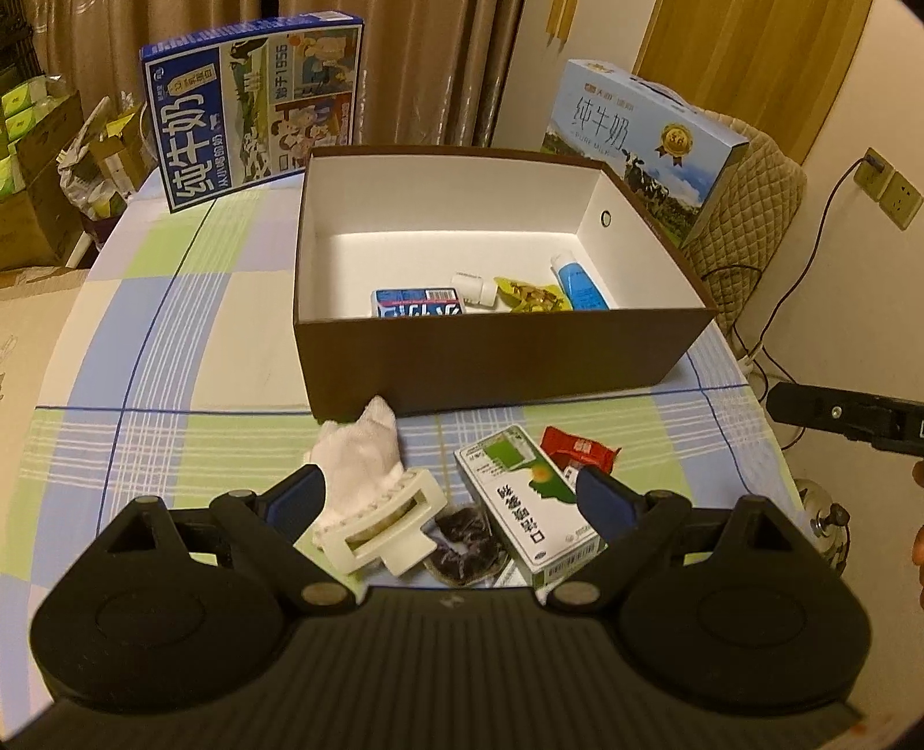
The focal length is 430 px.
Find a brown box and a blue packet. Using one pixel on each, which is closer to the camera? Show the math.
Brown box: pixel (502, 364), depth ≈ 31.7 cm
Blue packet: pixel (417, 301), depth ≈ 38.4 cm
Comparison: 31.7 < 38.4
Closer: brown box
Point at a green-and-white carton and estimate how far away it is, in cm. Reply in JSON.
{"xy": [529, 501], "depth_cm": 26.7}
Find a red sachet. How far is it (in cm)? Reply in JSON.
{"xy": [578, 449], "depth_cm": 32.9}
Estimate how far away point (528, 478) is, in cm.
28.2
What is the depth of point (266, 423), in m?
0.328
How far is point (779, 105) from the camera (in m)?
0.548
